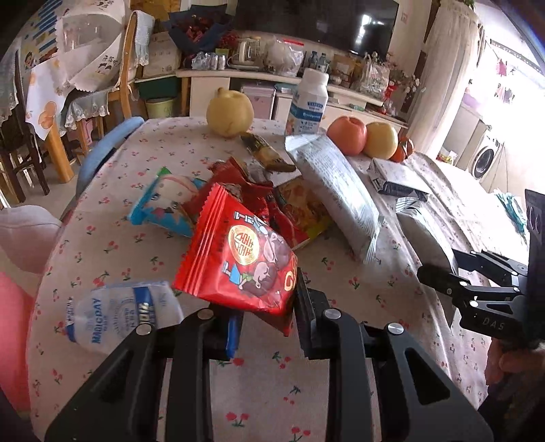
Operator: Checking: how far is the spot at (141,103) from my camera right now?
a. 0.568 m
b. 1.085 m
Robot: b.
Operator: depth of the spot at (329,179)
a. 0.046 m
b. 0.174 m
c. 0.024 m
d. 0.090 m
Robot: b.
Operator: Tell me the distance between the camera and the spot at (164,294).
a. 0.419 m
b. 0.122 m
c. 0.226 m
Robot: b.
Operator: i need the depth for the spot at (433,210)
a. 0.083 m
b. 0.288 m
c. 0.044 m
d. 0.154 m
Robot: b.
